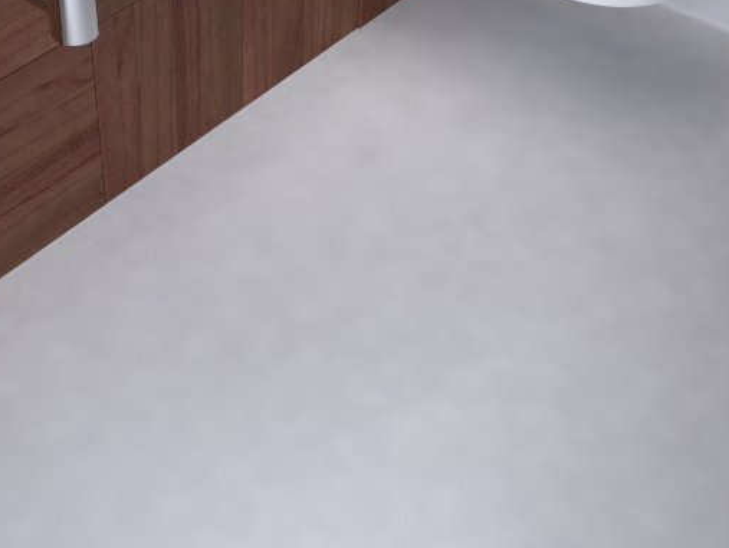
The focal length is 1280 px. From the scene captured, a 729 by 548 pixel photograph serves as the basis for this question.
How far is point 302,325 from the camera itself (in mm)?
1760

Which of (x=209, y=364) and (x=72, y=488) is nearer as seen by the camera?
(x=72, y=488)

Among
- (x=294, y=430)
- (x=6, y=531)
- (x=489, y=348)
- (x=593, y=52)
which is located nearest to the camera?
(x=6, y=531)

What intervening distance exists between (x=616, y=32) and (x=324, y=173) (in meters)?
0.68

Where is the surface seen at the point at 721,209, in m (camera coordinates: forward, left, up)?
(1.99, -0.55, 0.10)

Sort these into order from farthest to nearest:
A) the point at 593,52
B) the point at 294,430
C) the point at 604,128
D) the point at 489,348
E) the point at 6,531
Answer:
the point at 593,52 > the point at 604,128 > the point at 489,348 > the point at 294,430 > the point at 6,531

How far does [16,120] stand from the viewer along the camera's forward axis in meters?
1.65

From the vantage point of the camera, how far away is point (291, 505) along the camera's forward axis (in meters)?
1.55

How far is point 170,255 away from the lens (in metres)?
1.84

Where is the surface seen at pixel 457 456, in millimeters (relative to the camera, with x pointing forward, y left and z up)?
(1619, -116, -227)

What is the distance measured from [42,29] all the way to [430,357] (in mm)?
670

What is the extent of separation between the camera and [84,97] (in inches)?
68.6

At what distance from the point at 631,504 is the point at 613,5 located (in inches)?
30.8

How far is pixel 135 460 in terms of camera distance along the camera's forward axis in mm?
1579

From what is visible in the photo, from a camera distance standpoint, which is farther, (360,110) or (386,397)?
(360,110)

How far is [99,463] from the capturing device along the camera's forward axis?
157 centimetres

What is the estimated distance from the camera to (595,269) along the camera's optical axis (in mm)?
1876

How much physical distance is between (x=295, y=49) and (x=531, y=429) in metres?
0.83

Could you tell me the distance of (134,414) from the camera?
5.34 feet

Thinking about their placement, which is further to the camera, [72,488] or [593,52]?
[593,52]

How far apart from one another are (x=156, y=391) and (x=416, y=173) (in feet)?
1.92

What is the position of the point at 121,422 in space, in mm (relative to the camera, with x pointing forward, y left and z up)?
(1619, 308, -187)

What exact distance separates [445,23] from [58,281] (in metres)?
0.91
